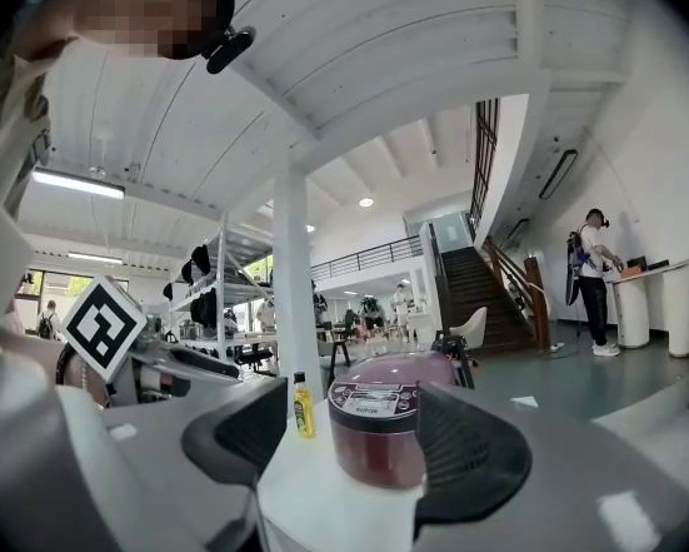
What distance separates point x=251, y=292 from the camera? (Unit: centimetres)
148.4 cm

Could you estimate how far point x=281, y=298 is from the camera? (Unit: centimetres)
143.4 cm

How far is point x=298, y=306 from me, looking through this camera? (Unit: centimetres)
142.4 cm

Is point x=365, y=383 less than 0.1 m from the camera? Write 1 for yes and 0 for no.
0

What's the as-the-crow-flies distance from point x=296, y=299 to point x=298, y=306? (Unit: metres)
0.050 m

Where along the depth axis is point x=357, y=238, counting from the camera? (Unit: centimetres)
677.0 cm

